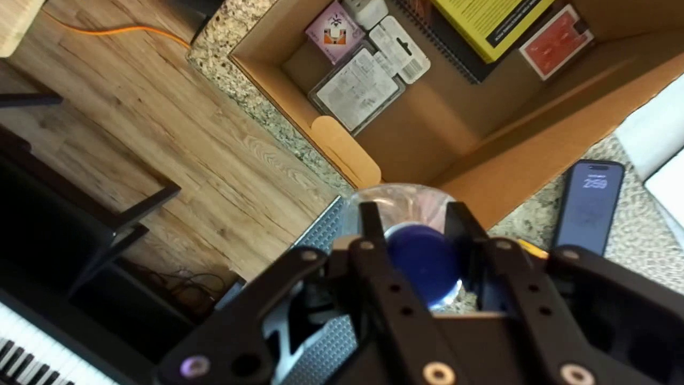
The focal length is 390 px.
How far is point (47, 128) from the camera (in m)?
1.499
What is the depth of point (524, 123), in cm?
57.3
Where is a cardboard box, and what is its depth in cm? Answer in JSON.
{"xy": [535, 165], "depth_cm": 44.9}
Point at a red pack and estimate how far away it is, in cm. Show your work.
Location: (556, 42)
Edge pixels: (542, 26), (570, 59)
Apparent size = √((570 − 542)² + (59 − 26)²) = 43 px
Physical size ≈ 6.6 cm
Depth = focal length × physical size ÷ apparent size = 390 × 6.6 ÷ 43 = 59.9 cm
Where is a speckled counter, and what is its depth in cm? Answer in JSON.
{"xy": [526, 219], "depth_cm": 56.7}
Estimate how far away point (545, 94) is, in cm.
59.2
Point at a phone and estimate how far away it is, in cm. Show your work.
Location: (590, 206)
Edge pixels: (561, 200), (615, 211)
Apparent size = √((615 − 561)² + (211 − 200)²) = 55 px
Physical size ≈ 7.3 cm
Depth = focal length × physical size ÷ apparent size = 390 × 7.3 ÷ 55 = 51.8 cm
